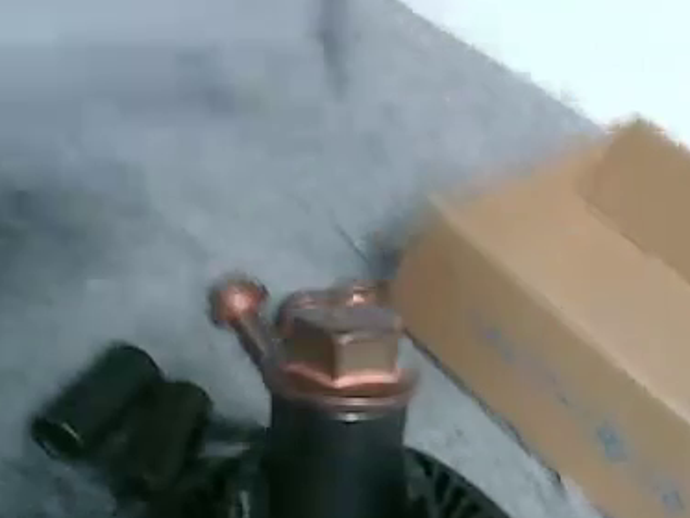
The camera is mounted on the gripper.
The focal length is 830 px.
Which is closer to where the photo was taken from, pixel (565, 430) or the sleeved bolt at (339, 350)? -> the sleeved bolt at (339, 350)
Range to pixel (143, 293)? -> ~28 cm
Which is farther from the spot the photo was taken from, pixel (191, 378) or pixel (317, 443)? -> pixel (191, 378)
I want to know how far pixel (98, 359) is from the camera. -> ~24 cm
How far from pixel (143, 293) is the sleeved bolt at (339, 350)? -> ~18 cm
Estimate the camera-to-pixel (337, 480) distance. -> ~11 cm
